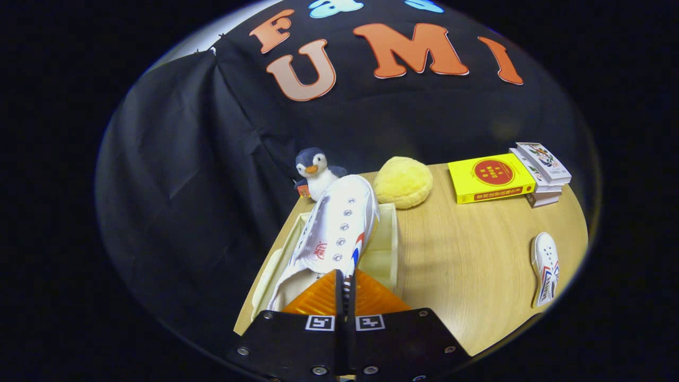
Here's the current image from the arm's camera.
### Can you tell how far the white shoe near (x=339, y=227) is from the camera? (Unit: centimeters)
16.9

### How far does the camera sit from the pale storage box near (x=386, y=244)? (Unit: centimeters)
35.8

### How far is the pale storage box near (x=386, y=244) located from the white shoe near (x=339, y=227)? (Unit: centimeters)
22.7

### Estimate the depth separation of the surface at (x=363, y=140) relative to the surface at (x=305, y=159). (Unit: centimeters)
21.2

### At what distance from the camera does the surface at (x=298, y=187) appear? (Unit: centimeters)
58.9

### How far from the camera would you say the round yellow plush cushion near (x=402, y=181) is? (Unit: centimeters)
42.3

### How far would I have to move to get from the wooden counter near (x=466, y=249) to the round yellow plush cushion near (x=402, y=181) in a straight line? (Unit: centimeters)
25.1

